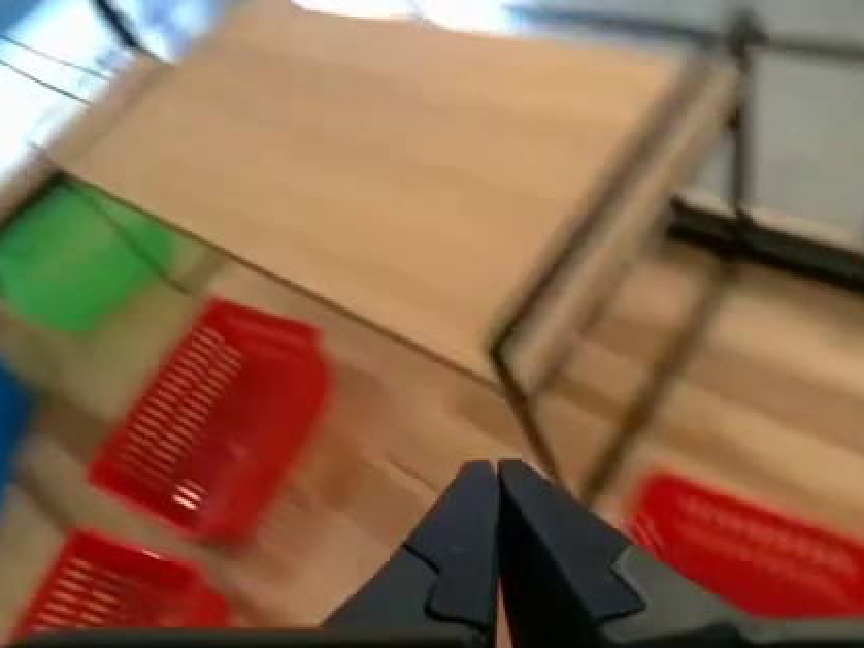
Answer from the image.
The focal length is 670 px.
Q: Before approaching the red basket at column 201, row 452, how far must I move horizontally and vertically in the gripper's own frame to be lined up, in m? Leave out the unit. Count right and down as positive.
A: [-0.182, 0.169]
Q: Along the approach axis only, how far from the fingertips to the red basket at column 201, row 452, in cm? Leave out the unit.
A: 34.0
